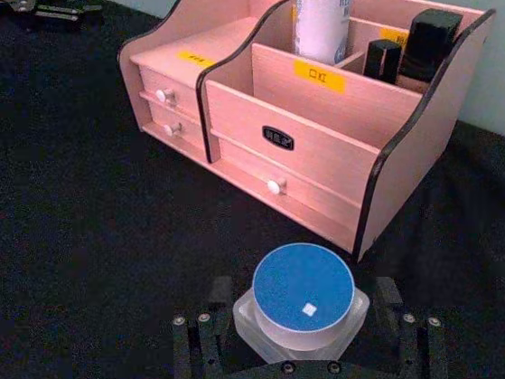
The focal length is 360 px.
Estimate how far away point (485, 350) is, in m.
0.213
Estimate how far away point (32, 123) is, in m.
0.402
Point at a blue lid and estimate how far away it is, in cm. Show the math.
Position in the image: (303, 288)
Edges: (253, 287), (354, 287)
Size in pixels = 354 - 253 = 101 px
Actual size: about 5.2 cm
Distance = focal length * actual size / size in pixels = 360 * 5.2 / 101 = 18.5 cm
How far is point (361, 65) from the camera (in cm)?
31.8
